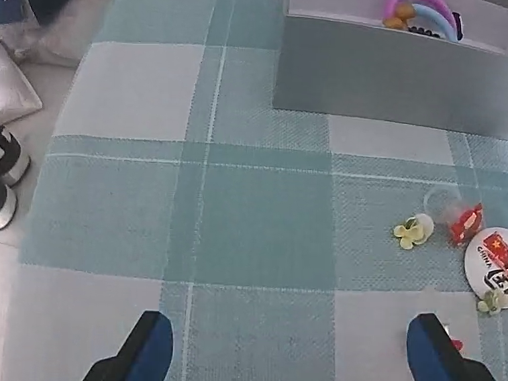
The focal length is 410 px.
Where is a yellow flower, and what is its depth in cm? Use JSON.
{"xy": [413, 231], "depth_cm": 18.5}
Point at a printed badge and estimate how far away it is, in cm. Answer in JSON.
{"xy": [500, 265], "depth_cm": 18.3}
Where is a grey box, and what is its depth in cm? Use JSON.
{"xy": [422, 83], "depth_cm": 19.1}
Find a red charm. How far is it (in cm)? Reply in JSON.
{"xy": [466, 224], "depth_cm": 17.7}
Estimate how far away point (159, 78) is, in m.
0.216
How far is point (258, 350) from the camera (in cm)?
16.0
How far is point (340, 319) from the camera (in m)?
0.170
